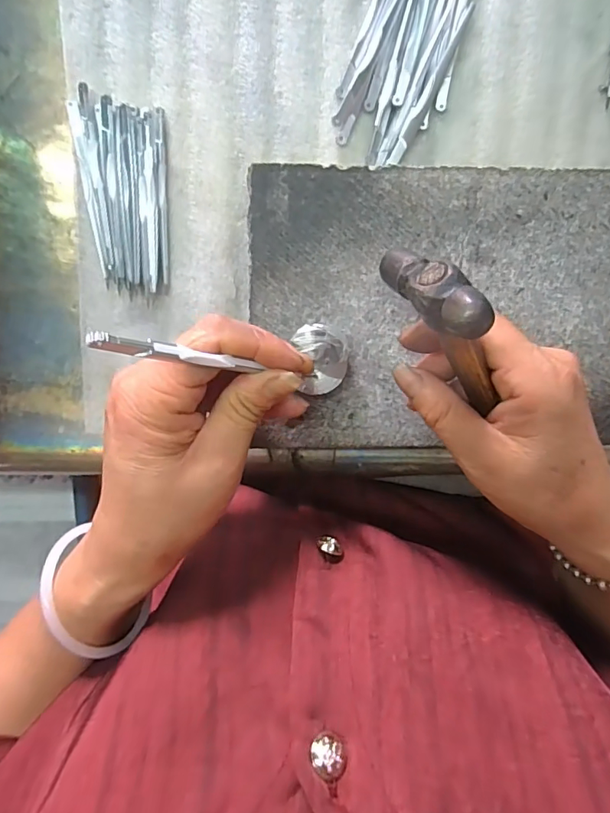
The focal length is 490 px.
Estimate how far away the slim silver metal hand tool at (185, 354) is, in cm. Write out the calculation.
Edge pixels: (84, 340), (265, 369)
Physical span across the view ≈ 7.4 cm
Span in pixels = √((265 − 84)² + (369 − 340)²) = 183 px
Depth = focal length × physical span ÷ span in pixels = 490 × 7.4 ÷ 183 = 19.8 cm
